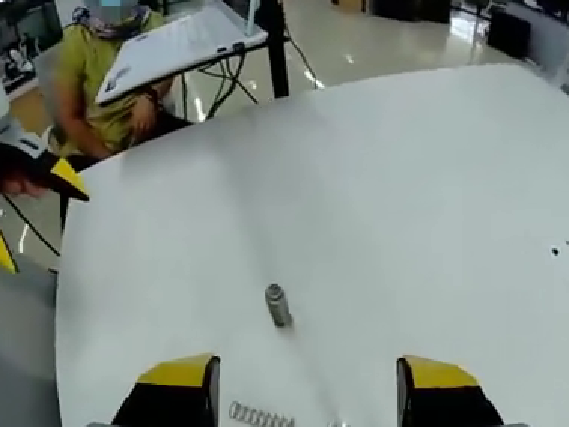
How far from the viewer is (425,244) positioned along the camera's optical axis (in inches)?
12.48

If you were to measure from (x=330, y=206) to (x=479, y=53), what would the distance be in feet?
12.659

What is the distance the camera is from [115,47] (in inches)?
33.36

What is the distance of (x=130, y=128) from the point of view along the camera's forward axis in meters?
1.007

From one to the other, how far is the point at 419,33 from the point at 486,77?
3515mm

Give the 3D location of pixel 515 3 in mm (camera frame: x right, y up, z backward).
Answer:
(2966, 2825, -2669)

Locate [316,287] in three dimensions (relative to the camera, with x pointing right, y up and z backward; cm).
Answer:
(3.1, -7.1, -29.8)

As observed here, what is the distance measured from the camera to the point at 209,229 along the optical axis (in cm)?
36.4

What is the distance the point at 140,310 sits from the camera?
0.297 meters

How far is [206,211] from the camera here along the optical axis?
386 mm

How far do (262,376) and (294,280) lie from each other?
3.93 inches

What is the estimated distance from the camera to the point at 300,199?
38.2 cm

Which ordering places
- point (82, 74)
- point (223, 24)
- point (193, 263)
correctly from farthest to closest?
point (82, 74) > point (223, 24) > point (193, 263)

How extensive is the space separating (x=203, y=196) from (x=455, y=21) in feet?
17.868

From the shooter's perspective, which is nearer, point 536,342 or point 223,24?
point 536,342

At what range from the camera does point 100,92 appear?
1.294 feet

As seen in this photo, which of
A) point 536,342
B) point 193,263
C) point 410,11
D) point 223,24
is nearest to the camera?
point 536,342

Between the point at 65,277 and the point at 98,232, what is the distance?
7.9cm

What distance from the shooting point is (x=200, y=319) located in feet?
0.936

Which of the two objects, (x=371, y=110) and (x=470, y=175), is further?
(x=371, y=110)

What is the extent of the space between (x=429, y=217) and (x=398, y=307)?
0.411 feet

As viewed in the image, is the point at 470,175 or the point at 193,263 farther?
the point at 470,175

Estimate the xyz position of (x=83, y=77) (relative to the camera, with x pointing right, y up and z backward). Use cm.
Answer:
(-66.8, 45.1, -83.3)
